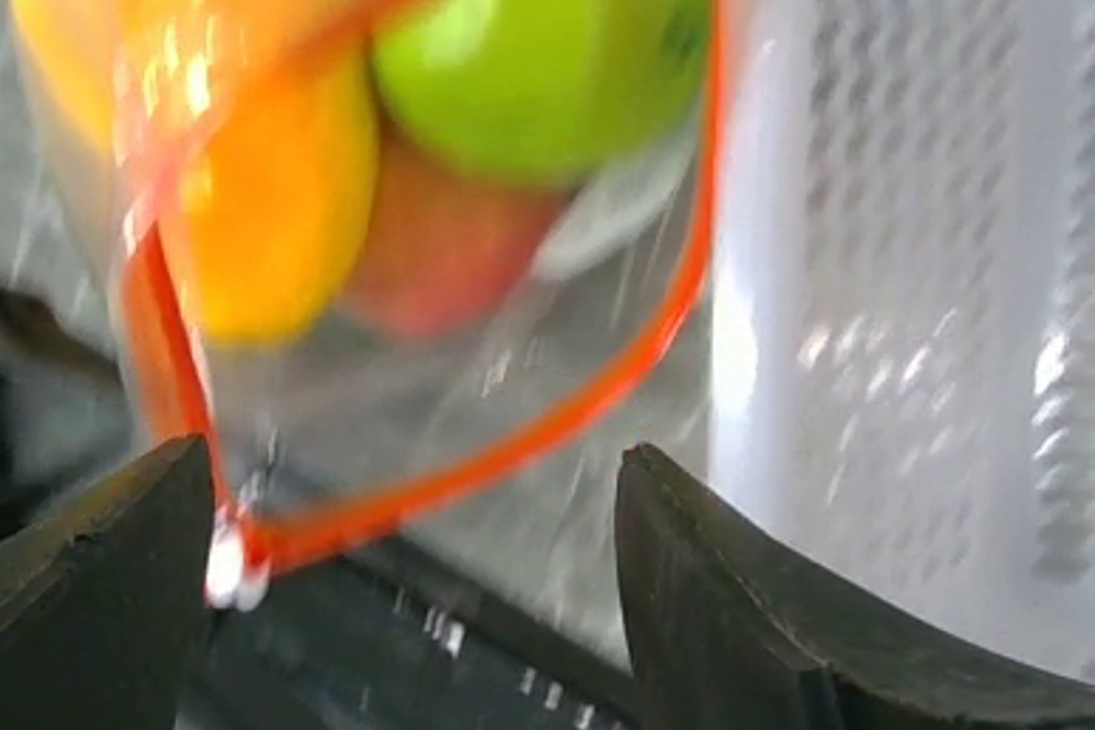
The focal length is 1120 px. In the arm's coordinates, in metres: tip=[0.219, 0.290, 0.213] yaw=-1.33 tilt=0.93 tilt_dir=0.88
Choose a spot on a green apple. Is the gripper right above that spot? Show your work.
Green apple: at (558, 55)
Where the gripper would land: (717, 360)
Offset right in the image ≈ -0.039 m
Offset up in the image ≈ 0.061 m
Image right, in the arm's axes = (cos(yaw), sin(yaw)) = (cos(-1.33), sin(-1.33)) = (0.238, -0.971)
Image up, in the arm's axes = (-sin(yaw), cos(yaw)) = (0.971, 0.238)
Move = offset right × image right + offset up × image up = -0.039 × (0.238, -0.971) + 0.061 × (0.971, 0.238) = (0.050, 0.052) m
Goal = tip + move = (0.219, 0.290) + (0.050, 0.052) = (0.269, 0.342) m
Distance to move = √(0.050² + 0.052²) = 0.072 m
Lined up (within 0.02 m)? 0.072 ≥ 0.02, so no
